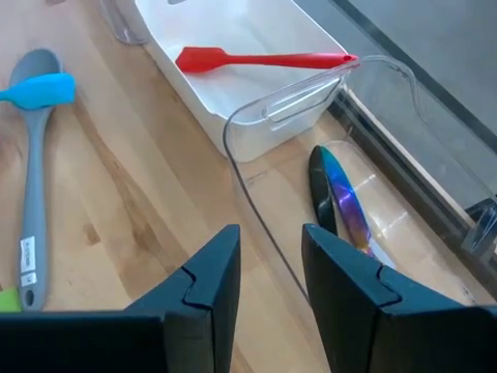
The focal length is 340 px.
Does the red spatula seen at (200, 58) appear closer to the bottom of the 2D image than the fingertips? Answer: no
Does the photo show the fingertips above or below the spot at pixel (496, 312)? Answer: above
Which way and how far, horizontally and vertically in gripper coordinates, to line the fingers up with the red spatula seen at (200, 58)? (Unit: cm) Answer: 6.0 cm to the left, 5.4 cm up
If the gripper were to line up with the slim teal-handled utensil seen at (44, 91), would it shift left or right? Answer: left
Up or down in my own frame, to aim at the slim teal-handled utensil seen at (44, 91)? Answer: up
